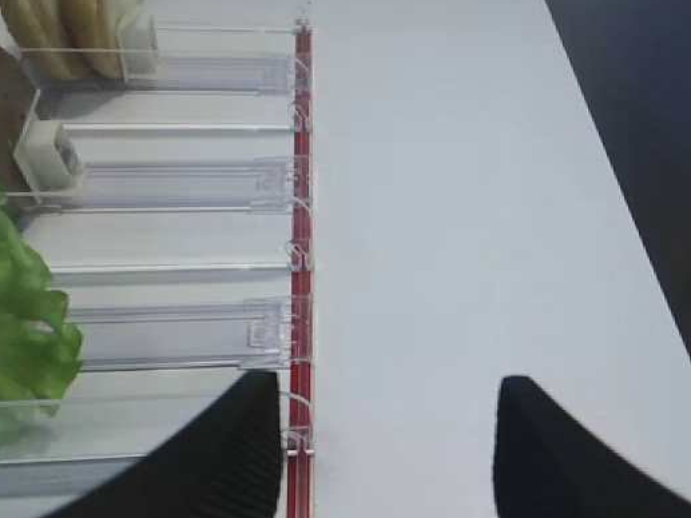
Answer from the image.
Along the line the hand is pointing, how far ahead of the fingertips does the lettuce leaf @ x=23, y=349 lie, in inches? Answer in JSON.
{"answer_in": 5.0}
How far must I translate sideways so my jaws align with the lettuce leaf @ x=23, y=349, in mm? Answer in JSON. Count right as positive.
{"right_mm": -147}
